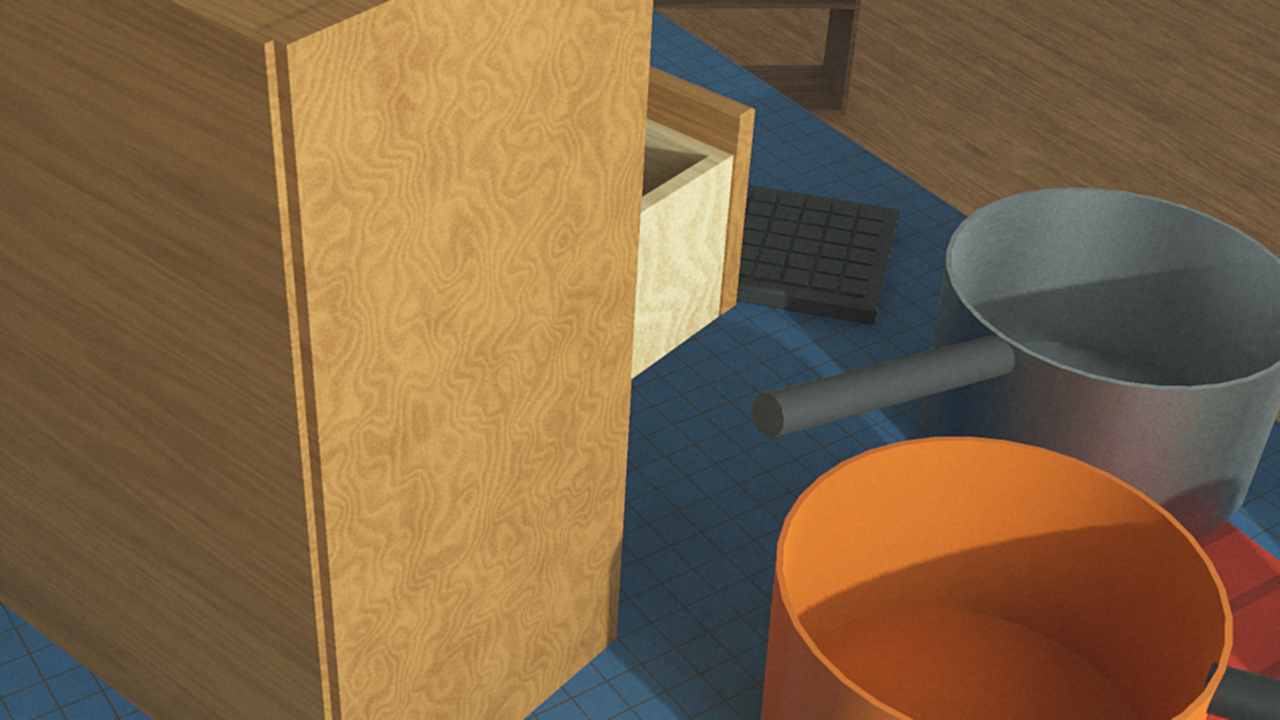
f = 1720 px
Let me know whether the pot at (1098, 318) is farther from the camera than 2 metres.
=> no
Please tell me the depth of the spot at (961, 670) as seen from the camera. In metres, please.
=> 0.868 metres
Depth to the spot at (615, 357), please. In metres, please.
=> 0.762 metres
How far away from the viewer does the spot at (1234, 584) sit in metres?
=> 0.934 metres
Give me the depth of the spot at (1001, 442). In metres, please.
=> 0.839 metres
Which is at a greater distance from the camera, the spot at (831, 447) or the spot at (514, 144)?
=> the spot at (831, 447)
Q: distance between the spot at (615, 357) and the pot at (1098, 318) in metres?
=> 0.445 metres
